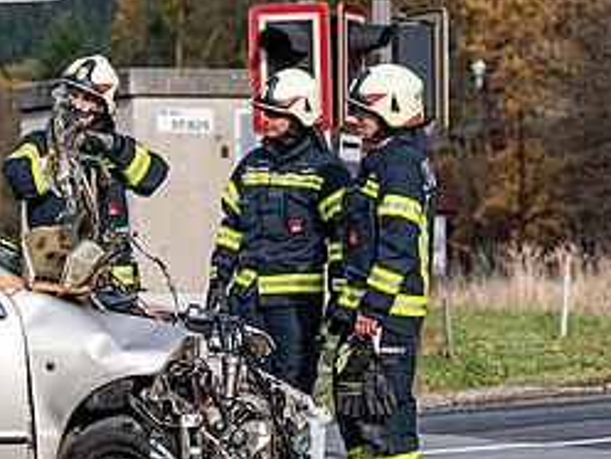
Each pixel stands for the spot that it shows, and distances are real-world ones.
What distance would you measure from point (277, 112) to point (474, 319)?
1653 cm

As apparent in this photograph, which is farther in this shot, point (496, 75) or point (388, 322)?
point (496, 75)

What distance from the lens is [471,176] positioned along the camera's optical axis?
187 ft

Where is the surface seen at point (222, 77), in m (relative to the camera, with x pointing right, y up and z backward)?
(-1.02, 1.87, -24.59)

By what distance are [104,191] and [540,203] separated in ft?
144

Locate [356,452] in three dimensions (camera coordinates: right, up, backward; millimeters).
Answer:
(247, -1113, -10085)

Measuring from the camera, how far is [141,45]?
232 ft

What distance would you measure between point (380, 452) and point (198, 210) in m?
14.9

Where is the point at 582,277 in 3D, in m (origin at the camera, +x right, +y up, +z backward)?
(4.18, -0.72, -30.83)

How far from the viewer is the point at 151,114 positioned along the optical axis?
23.9m

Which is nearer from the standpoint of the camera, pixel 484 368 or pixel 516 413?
pixel 516 413

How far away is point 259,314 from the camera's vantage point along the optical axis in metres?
10.7

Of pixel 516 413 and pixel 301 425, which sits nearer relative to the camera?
pixel 301 425

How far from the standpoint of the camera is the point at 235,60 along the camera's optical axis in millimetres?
63999

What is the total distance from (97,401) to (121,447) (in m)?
0.26

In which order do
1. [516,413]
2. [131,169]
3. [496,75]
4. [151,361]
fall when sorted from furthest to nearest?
[496,75] → [516,413] → [131,169] → [151,361]

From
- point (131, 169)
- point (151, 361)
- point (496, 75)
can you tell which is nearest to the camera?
point (151, 361)

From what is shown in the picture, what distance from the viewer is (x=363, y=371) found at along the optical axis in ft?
32.2

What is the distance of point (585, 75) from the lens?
2002 inches

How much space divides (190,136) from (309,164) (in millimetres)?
13840

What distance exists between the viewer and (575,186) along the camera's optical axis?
5165cm

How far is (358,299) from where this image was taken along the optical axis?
1019 cm

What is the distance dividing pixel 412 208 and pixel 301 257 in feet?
2.92
